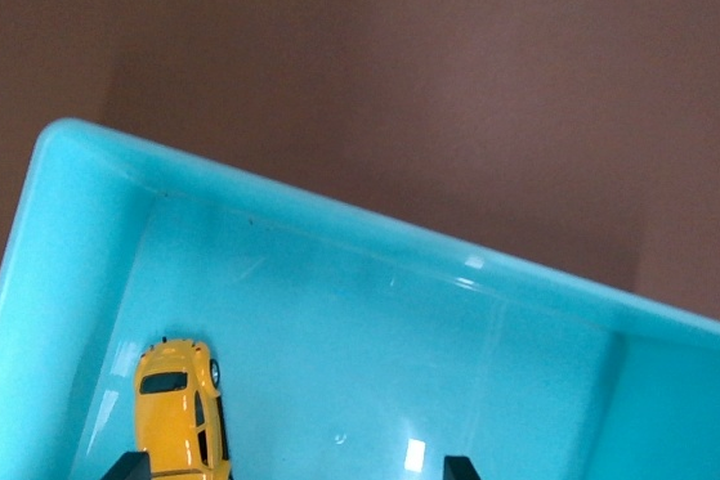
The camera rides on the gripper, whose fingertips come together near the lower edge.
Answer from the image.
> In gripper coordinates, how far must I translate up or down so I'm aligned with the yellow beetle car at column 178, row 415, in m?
Shift 0.024 meters down.
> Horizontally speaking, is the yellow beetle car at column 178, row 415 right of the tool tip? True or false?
False
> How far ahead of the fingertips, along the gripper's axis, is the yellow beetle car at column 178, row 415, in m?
0.106 meters along the approach axis.
